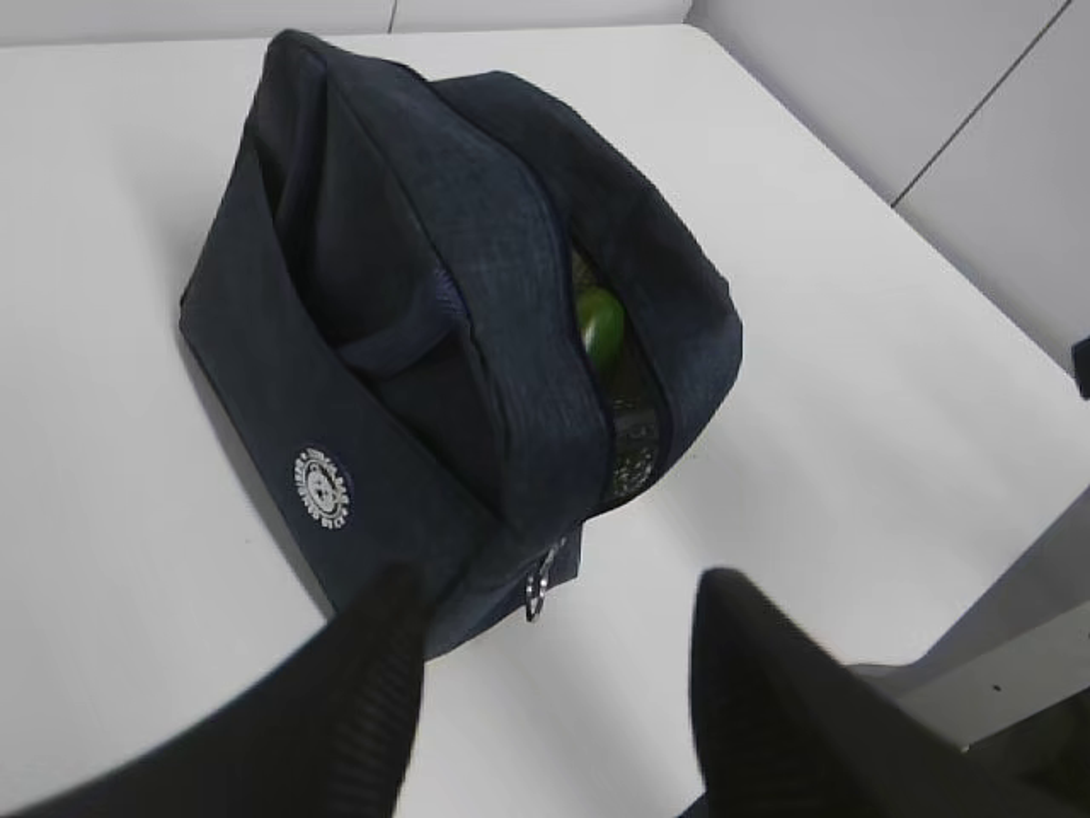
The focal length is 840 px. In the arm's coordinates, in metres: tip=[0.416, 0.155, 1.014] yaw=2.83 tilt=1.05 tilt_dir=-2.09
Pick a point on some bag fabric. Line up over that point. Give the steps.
Bag fabric: at (411, 234)
Going straight down, the gripper lands: below the image
Offset right in the image ≈ -0.021 m
Offset up in the image ≈ 0.159 m
Image right, in the arm's axes = (cos(yaw), sin(yaw)) = (cos(2.83), sin(2.83)) = (-0.952, 0.307)
Image up, in the arm's axes = (-sin(yaw), cos(yaw)) = (-0.307, -0.952)
Move = offset right · image right + offset up · image up = -0.021 · (-0.952, 0.307) + 0.159 · (-0.307, -0.952) = (-0.029, -0.158) m
Target = tip + move = (0.416, 0.155) + (-0.029, -0.158) = (0.387, -0.003) m
Length of the move = √((-0.029)² + (-0.158)²) = 0.161 m
Lined up before moving (within 0.02 m)? 0.161 ≥ 0.02, so no
